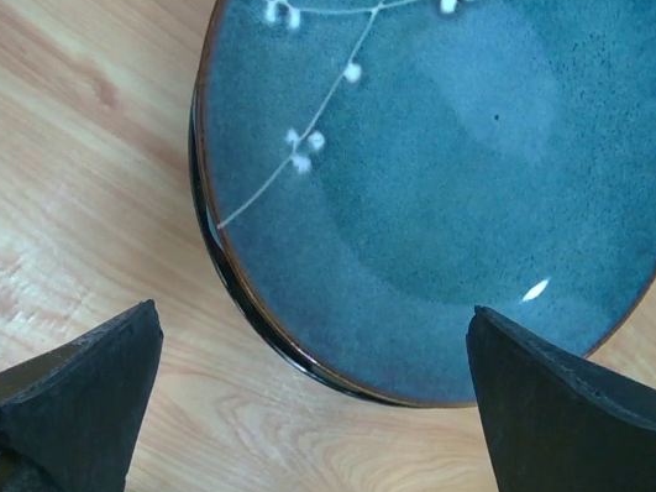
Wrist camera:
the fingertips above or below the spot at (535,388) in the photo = above
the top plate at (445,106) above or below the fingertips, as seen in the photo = above
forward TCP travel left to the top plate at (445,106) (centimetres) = 9.9
